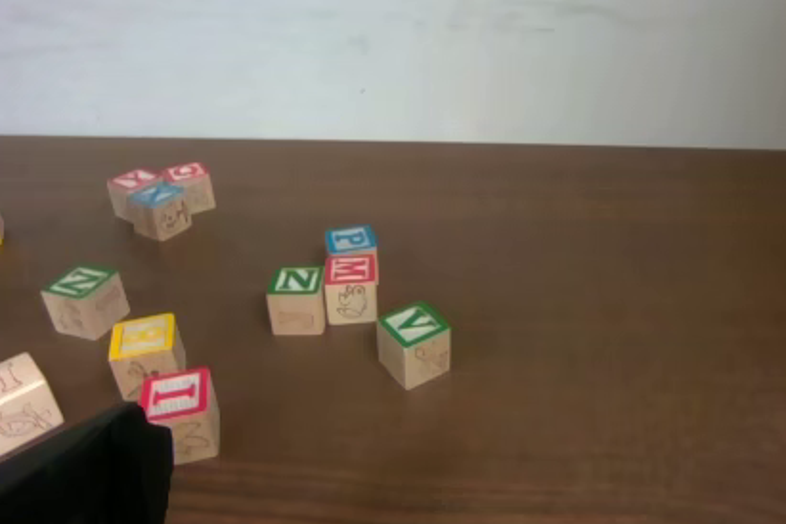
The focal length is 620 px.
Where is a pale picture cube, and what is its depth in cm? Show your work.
Position in the image: (83, 299)
Edges: (73, 268), (101, 335)
Size in pixels = sqrt((101 - 73)^2 + (335 - 268)^2) = 73 px
True size: about 4.3 cm
Depth = focal length * true size / size in pixels = 620 * 4.3 / 73 = 36.5 cm
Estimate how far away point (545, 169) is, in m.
0.587
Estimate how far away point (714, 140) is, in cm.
63.8
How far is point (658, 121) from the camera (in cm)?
62.7
